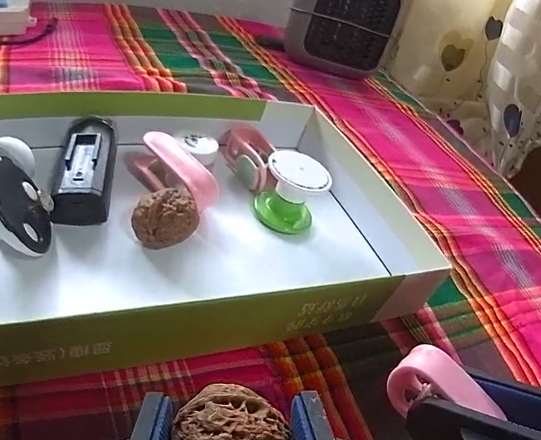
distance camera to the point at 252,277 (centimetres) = 21.1
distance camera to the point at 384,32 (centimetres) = 47.4
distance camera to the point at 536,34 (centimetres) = 55.2
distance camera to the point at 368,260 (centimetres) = 25.0
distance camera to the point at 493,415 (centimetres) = 13.6
